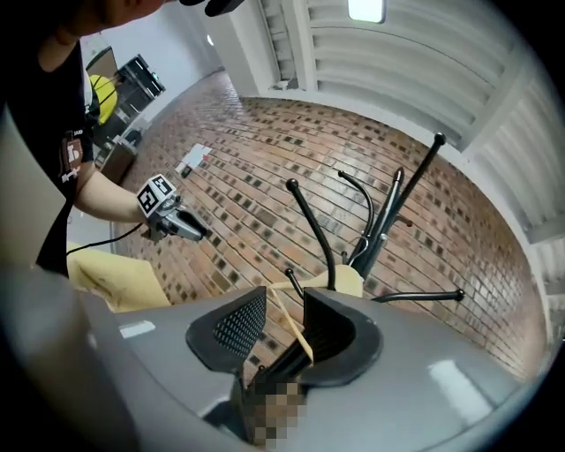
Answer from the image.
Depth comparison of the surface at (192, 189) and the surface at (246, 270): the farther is the surface at (192, 189).
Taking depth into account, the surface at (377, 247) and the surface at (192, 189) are 1045 millimeters apart.
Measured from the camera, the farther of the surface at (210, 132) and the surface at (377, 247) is the surface at (210, 132).
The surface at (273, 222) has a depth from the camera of 602 millimeters.
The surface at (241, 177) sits 731 millimeters from the camera.
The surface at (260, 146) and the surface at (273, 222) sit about 541 millimeters from each other.
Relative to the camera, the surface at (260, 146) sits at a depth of 791 millimeters.
